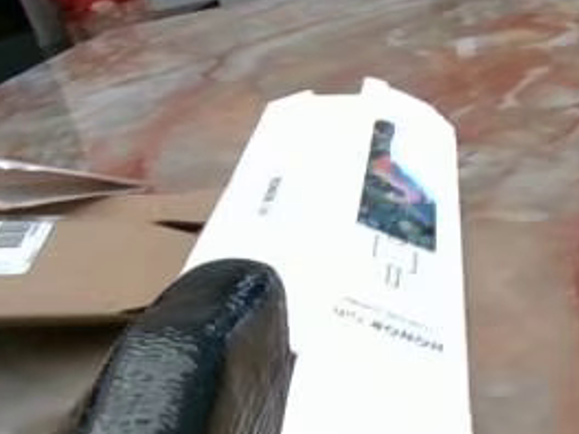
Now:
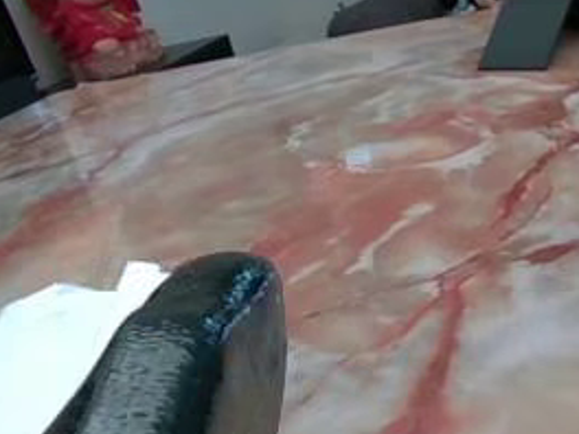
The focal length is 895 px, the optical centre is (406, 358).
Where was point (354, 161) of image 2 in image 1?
[462, 48]
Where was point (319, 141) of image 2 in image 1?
[419, 39]
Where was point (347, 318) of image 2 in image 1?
[517, 133]
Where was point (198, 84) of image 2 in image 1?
[264, 13]
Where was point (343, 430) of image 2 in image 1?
[551, 186]
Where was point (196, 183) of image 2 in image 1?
[315, 73]
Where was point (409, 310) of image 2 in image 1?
[565, 124]
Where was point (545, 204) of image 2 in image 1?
out of view
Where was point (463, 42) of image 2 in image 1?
out of view
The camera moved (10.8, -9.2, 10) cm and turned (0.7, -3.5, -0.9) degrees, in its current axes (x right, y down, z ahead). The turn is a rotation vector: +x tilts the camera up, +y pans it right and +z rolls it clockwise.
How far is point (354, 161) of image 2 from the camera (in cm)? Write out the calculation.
Match in image 1: (462, 48)
Lens distortion: small
Without the rotation = (462, 48) rotated by (-0.7, 3.5, 0.9) degrees = (522, 60)
Parallax in x = 522 - 354 = 168 px
Pixels from centre = 522 - 406 = 116 px
Depth = (focal length · move right - pixels from centre · move ahead) / parallax = (895 · 10.8 - 116 · 10) / 168 = (9666 - 1160) / 168 = 8506 / 168 = 50.6 cm
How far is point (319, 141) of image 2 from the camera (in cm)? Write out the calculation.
Match in image 1: (419, 39)
Lens distortion: small
Without the rotation = (419, 39) rotated by (-0.7, 3.5, 0.9) degrees = (479, 51)
Parallax in x = 479 - 319 = 160 px
Pixels from centre = 479 - 406 = 73 px
Depth = (focal length · move right - pixels from centre · move ahead) / parallax = (895 · 10.8 - 73 · 10) / 160 = (9666 - 730) / 160 = 8936 / 160 = 55.9 cm
